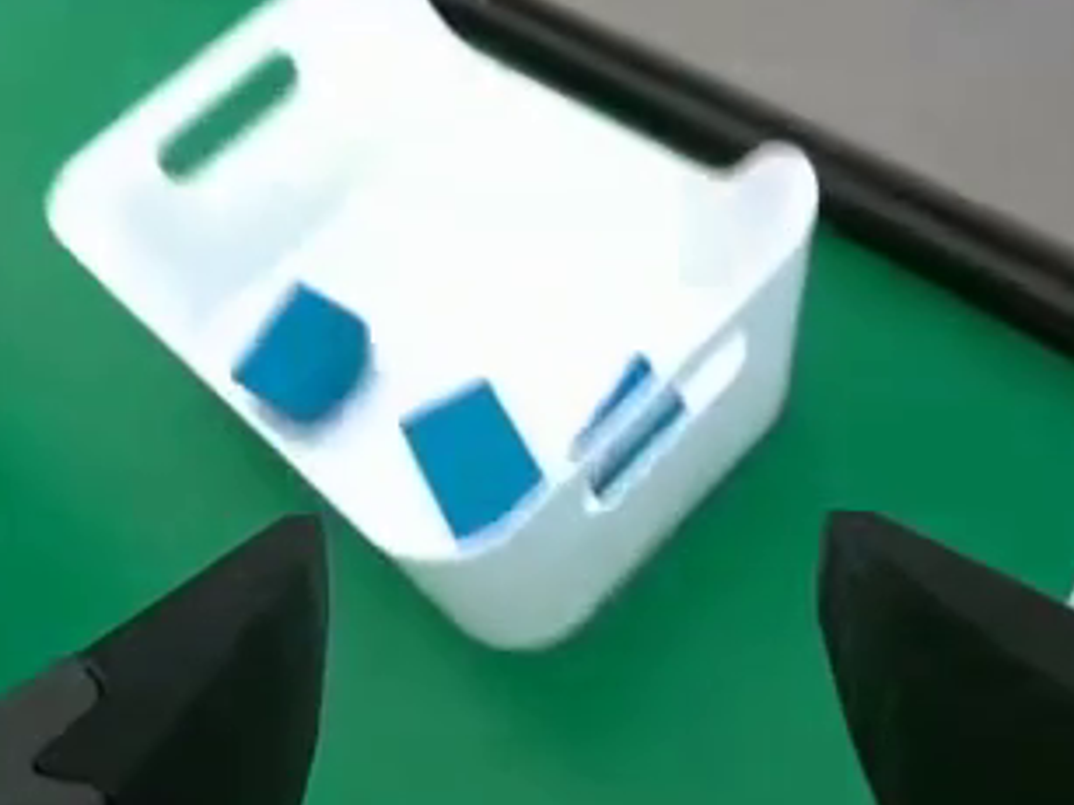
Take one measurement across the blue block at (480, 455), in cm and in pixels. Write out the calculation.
Actual size ≈ 2.9 cm
Edge pixels: (427, 482), (518, 437)
Size in pixels = √((518 - 427)² + (482 - 437)²) = 102 px
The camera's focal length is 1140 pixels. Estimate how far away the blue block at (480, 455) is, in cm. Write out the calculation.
Distance = focal length · actual size / size in pixels = 1140 · 2.9 / 102 = 32.4 cm
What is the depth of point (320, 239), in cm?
40.6
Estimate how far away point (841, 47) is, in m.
1.567
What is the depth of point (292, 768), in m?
0.090
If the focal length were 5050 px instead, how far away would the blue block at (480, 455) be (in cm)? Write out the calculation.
Distance = focal length · actual size / size in pixels = 5050 · 2.9 / 102 = 143.6 cm
